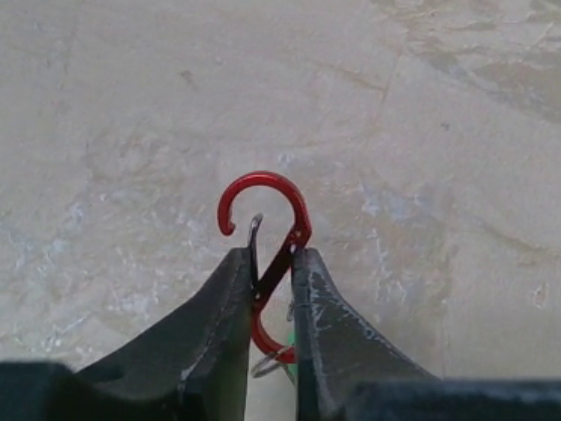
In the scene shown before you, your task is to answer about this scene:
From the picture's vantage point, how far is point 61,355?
20.6cm

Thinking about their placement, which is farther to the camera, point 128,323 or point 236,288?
point 128,323

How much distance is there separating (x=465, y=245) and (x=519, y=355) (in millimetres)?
42

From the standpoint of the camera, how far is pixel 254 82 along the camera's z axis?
238 millimetres

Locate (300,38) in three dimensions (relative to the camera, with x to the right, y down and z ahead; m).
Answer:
(0.009, -0.073, 0.245)

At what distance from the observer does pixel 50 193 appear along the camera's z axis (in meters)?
0.224

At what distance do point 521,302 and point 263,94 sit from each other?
12.6 centimetres

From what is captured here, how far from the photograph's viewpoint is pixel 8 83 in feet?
0.786

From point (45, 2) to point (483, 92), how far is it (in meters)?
0.191

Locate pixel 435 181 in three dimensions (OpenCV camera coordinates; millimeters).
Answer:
(60, -11, 224)

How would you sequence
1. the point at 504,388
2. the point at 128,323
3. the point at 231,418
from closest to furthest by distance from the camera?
the point at 504,388, the point at 231,418, the point at 128,323

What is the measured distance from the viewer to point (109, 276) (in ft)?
0.703

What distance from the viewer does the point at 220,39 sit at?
245 millimetres

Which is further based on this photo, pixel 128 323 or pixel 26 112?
pixel 26 112

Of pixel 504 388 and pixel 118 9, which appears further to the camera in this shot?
pixel 118 9

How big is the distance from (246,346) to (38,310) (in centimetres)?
11.9

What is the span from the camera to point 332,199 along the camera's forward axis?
0.222m

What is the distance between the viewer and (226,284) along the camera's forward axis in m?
0.117

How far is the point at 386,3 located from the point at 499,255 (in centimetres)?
11.9

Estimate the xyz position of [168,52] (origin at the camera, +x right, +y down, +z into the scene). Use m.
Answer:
(-0.047, -0.066, 0.243)

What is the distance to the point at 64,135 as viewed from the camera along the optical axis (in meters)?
0.232

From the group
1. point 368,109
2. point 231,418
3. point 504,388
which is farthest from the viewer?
point 368,109

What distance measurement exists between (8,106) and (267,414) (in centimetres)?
15.5
